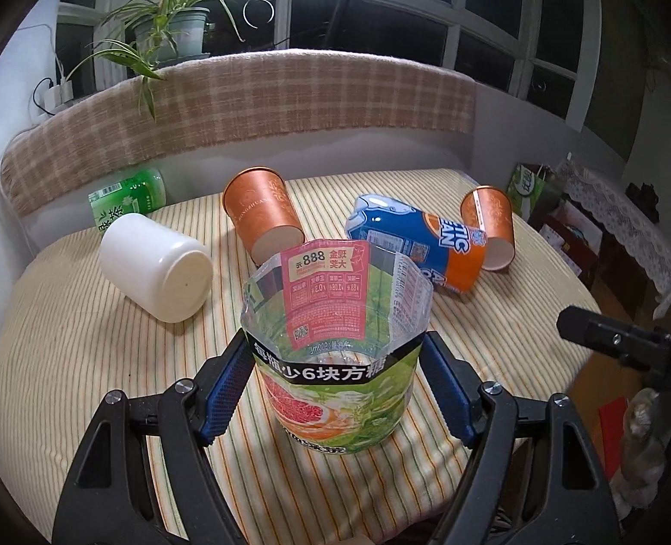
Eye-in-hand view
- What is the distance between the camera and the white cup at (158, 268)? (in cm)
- The depth is 15.0cm.
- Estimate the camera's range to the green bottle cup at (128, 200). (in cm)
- Roughly 26.0cm from the viewpoint.
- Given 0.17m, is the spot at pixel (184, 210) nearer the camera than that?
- no
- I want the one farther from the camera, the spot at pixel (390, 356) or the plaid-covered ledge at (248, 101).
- The plaid-covered ledge at (248, 101) is further.
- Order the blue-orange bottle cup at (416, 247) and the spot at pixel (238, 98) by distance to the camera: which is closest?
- That would be the blue-orange bottle cup at (416, 247).
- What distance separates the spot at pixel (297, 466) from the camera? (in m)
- I'd say 0.131m.
